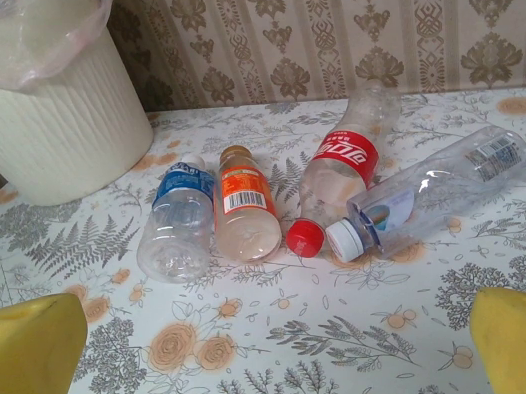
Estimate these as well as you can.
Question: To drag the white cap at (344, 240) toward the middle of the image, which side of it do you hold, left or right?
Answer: left

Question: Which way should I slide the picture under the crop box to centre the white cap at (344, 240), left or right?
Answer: left

